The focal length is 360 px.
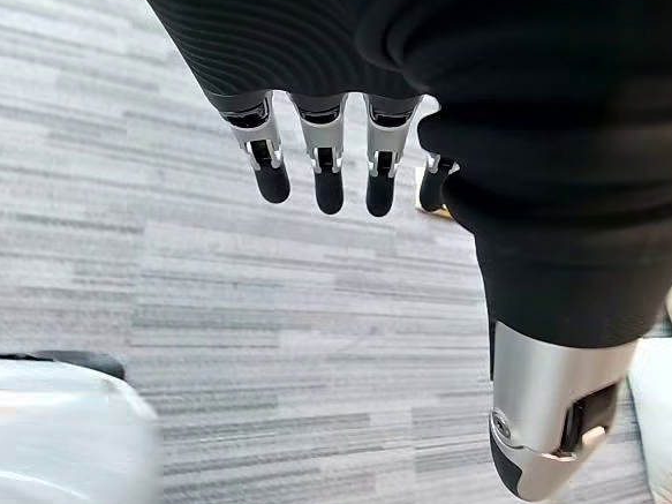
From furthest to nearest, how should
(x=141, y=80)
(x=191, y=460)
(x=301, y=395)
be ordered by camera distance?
(x=141, y=80), (x=301, y=395), (x=191, y=460)

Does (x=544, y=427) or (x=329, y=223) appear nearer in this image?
(x=544, y=427)

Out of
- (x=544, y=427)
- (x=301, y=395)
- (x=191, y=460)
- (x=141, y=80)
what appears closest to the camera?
(x=544, y=427)

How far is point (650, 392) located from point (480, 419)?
477 mm

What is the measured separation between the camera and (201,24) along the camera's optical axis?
8.1 centimetres

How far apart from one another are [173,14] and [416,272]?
704 mm

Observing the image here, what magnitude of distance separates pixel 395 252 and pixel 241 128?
621mm

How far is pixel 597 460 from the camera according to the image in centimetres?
75.3

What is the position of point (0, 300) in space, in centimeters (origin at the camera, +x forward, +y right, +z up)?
(50.7, -45.1, -6.7)

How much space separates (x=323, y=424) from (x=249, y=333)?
19.7 cm

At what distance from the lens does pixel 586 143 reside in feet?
0.141

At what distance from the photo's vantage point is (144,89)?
2.228ft

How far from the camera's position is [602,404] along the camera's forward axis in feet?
0.185

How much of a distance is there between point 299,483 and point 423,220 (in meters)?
0.563

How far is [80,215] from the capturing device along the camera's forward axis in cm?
57.5

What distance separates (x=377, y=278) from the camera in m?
0.711

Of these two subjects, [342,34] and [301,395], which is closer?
[342,34]

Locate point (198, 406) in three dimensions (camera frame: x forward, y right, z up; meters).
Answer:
(0.538, -0.205, -0.232)

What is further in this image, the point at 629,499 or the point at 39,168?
the point at 629,499

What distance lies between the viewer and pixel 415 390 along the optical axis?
26.04 inches

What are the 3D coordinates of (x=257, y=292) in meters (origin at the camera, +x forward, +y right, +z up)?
(0.623, -0.134, -0.070)

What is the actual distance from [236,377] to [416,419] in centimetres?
33.6

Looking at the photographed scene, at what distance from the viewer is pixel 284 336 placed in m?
0.614
